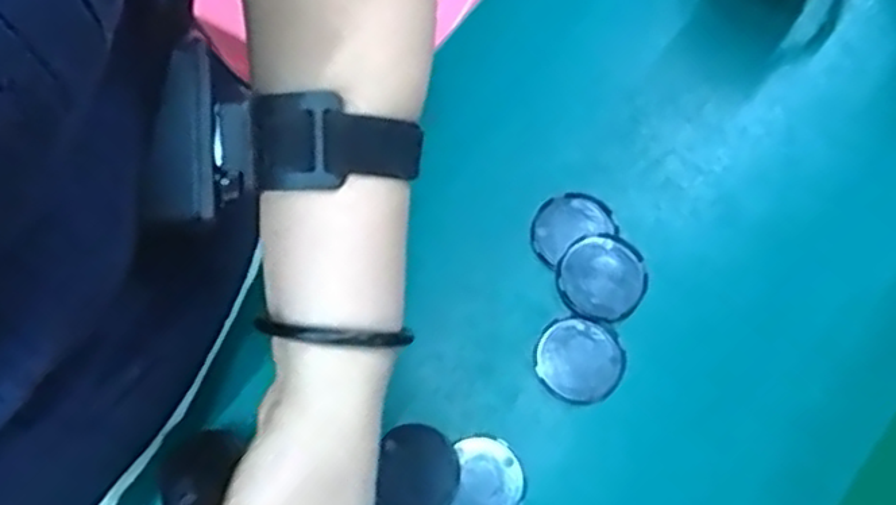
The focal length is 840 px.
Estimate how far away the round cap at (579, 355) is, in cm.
48.3
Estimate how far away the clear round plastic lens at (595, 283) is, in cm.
49.1
